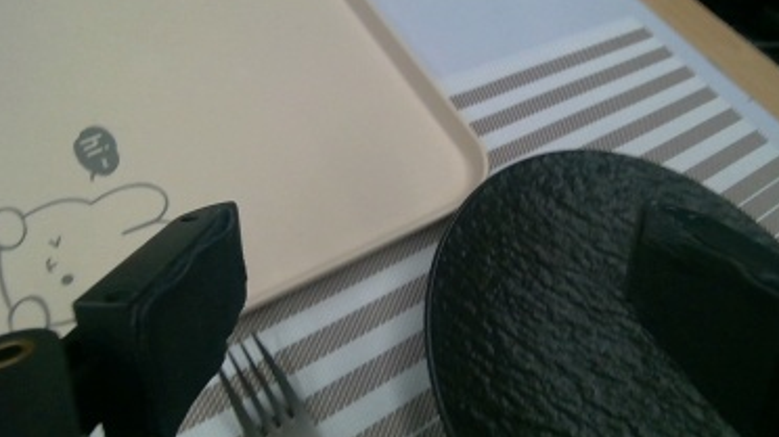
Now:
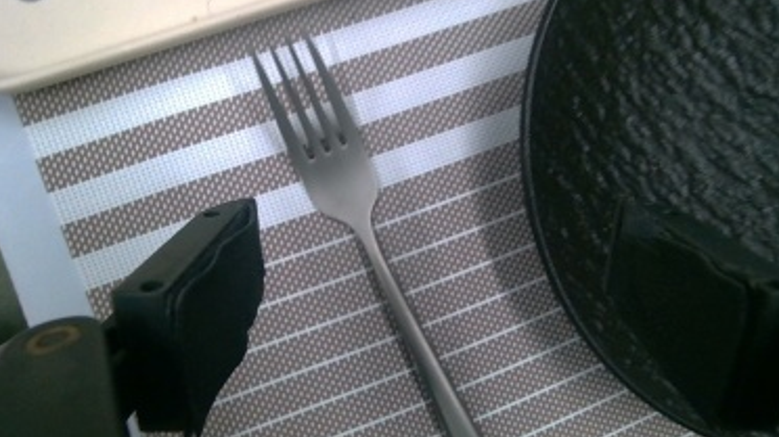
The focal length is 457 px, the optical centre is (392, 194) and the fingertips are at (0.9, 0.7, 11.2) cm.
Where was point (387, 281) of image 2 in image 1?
out of view
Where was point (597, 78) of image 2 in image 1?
[480, 324]
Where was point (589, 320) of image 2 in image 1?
out of view
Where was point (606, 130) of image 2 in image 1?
[499, 363]
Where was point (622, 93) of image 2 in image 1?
[503, 331]
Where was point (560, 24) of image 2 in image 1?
[440, 291]
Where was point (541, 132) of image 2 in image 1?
[447, 376]
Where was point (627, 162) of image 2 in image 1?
[523, 384]
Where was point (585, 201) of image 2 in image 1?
[499, 427]
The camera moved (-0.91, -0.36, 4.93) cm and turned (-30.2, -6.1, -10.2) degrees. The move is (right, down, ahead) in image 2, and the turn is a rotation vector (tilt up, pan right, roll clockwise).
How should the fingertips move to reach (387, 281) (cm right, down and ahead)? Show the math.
Same point in image 1: out of view, so can't triangulate
Estimated depth ~ 15.8 cm
Right of the camera = (x - centre x) * depth / focal length = (387 - 392) * 15.8 / 457 = -0.2 cm
Down from the camera = (y - centre y) * depth / focal length = (281 - 194) * 15.8 / 457 = 3.0 cm
From the fingertips = (right, down, depth) - fingertips = (-0.2, 3.0, 15.8) - (0.9, 0.7, 11.2) = (-1.1, 2.3, 4.6) cm
Between the fingers? no
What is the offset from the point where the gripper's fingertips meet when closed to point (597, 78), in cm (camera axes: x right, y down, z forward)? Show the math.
Same point in image 1: (480, 324)
Lens distortion: small
With the camera's turn undone = (480, 324) rotated by (30.2, 6.1, 10.2) degrees = (528, 97)
Shift in x = 528 - 597 = -69 px
Pixels from centre = 528 - 392 = 136 px
Depth = (focal length * move right - pixels from centre * move ahead) / shift = (457 * (-0.91) - 136 * 4.93) / (-69) = (-415.87 - 670.48) / (-69) = -1086.35 / (-69) = 15.7 cm
Right of the camera = (x - centre x) * depth / focal length = (597 - 392) * 15.7 / 457 = 7.0 cm
Down from the camera = (y - centre y) * depth / focal length = (78 - 194) * 15.7 / 457 = -4.0 cm
From the fingertips = (right, down, depth) - fingertips = (7.0, -4.0, 15.7) - (0.9, 0.7, 11.2) = (6.1, -4.7, 4.5) cm
Between the fingers? no
